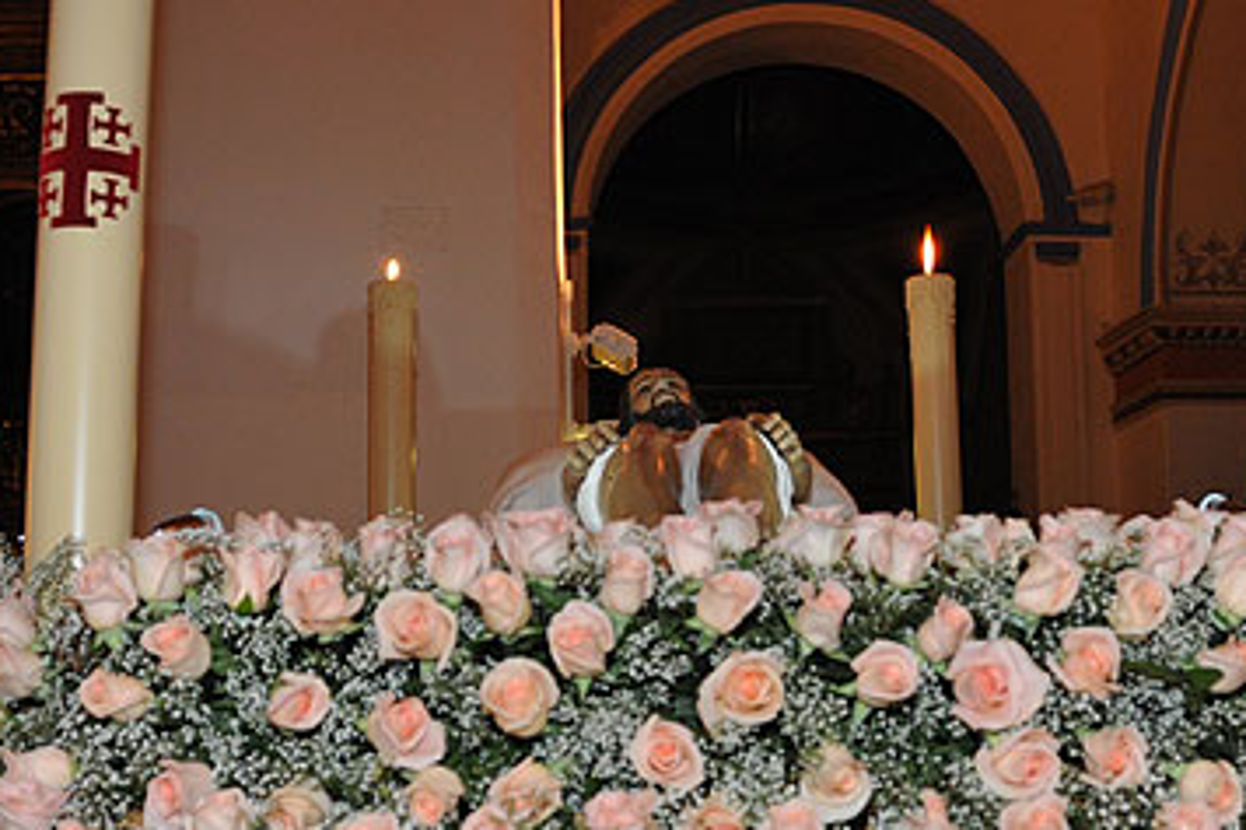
- Looking at this photo, what's the depth of the tall white candle near (936, 390)?
- approximately 2.52 meters
- Find the distance between the tall white candle near (936, 390) and the red cross emblem on candle near (85, 162).
- approximately 0.99 meters
- Quick sanity check: the spot at (603, 744) more than 1 meter out from the camera? Answer yes or no.
- yes
- Next, the distance between the spot at (659, 765) and the spot at (603, 744).
- approximately 0.07 meters
- How far into the scene is the red cross emblem on candle near (85, 162), counting from the camera?
- approximately 2.13 meters
- So is the spot at (159, 646) further from the camera than 3 meters, would you say? Answer yes or no.
- no
